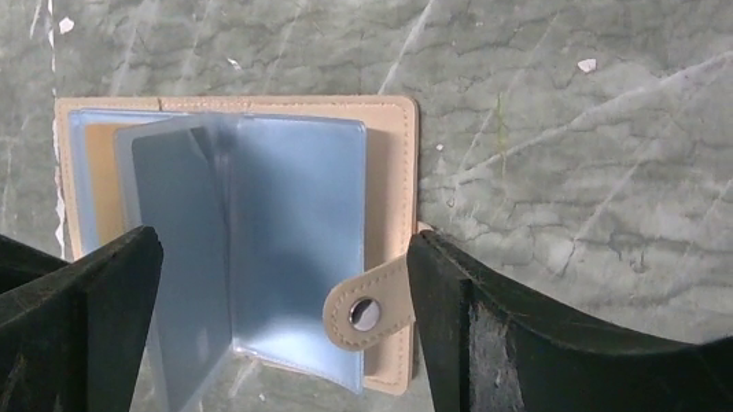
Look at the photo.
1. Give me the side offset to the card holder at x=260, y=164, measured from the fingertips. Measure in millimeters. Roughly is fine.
The lateral shift required before the jaws line up with the card holder at x=260, y=164 is 13 millimeters to the left.
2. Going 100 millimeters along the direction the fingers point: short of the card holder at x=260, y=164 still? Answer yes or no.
No.
